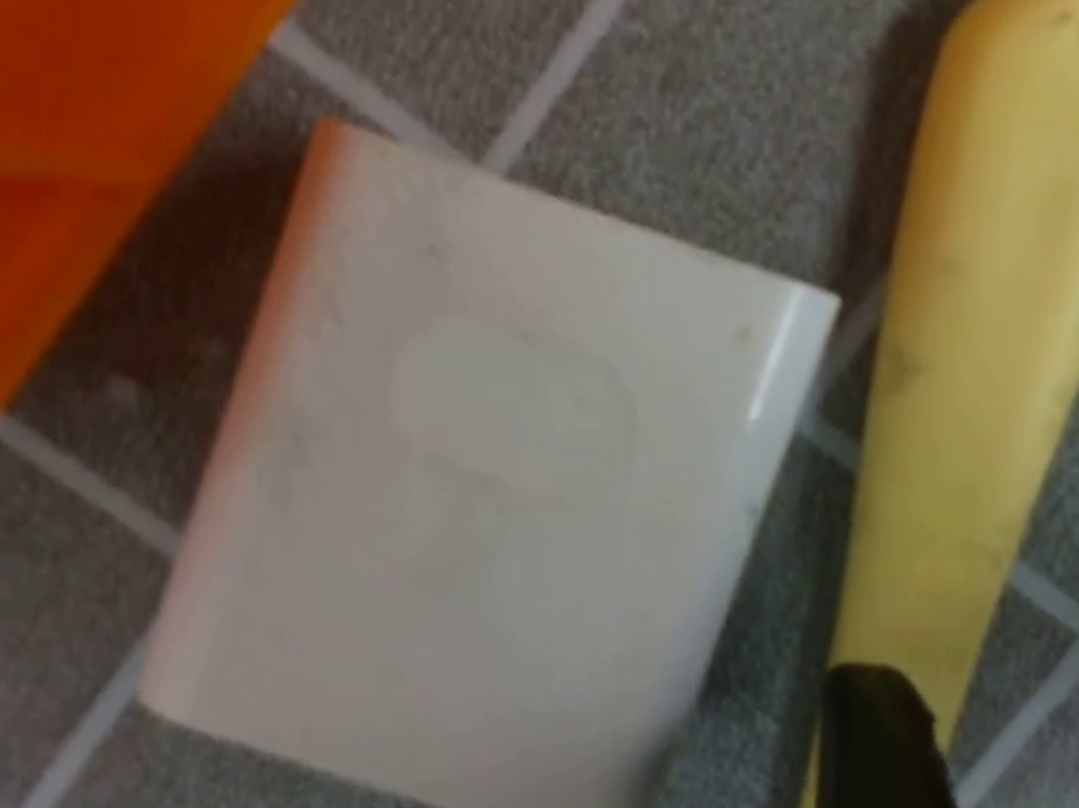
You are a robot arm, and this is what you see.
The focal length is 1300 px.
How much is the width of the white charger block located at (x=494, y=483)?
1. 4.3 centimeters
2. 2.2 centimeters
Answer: 1. 4.3 centimeters
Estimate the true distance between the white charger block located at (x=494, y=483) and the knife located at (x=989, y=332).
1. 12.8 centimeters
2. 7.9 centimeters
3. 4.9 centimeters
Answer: 3. 4.9 centimeters
